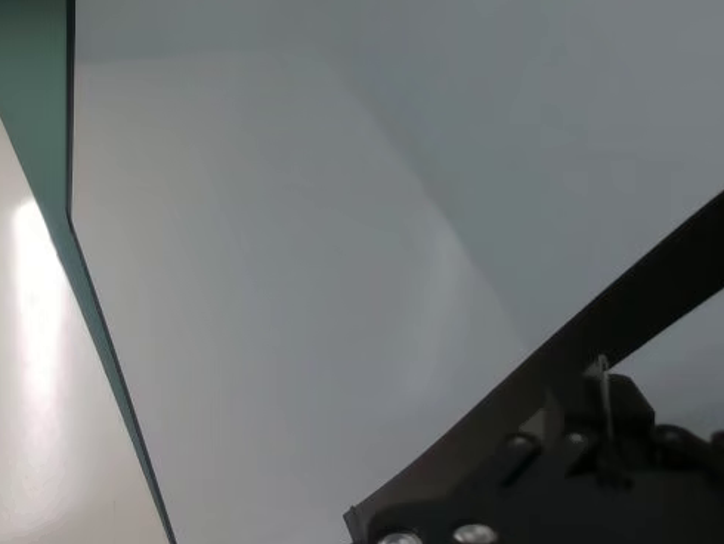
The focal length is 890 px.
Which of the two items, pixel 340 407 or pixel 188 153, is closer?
pixel 340 407

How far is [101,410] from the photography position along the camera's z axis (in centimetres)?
139.1

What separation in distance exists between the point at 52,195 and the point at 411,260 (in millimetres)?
1704

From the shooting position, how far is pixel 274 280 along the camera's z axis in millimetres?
429

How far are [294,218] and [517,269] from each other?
6.20 inches

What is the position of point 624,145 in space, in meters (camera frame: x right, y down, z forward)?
(0.058, -0.028, 0.197)

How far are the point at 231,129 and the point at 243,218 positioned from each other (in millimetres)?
45

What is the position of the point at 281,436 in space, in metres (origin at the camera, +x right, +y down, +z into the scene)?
(-0.043, 0.087, 0.476)

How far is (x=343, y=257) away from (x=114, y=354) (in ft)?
2.067

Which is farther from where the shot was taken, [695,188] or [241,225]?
[241,225]

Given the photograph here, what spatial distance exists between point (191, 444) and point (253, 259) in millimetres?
279

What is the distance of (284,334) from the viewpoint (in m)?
0.435

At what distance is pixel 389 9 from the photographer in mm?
272

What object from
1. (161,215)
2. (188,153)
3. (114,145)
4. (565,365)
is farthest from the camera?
(114,145)

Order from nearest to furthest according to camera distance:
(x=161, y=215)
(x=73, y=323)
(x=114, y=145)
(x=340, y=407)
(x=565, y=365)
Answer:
1. (x=565, y=365)
2. (x=340, y=407)
3. (x=161, y=215)
4. (x=114, y=145)
5. (x=73, y=323)

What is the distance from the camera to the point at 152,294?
2.218 ft

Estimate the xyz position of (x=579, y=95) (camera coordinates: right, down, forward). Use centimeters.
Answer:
(5.0, -4.1, 20.5)

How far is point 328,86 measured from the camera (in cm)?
32.4

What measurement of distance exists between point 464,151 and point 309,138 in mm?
109

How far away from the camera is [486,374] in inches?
10.98

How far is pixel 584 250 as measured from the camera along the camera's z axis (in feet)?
0.719

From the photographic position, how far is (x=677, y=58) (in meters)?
0.177
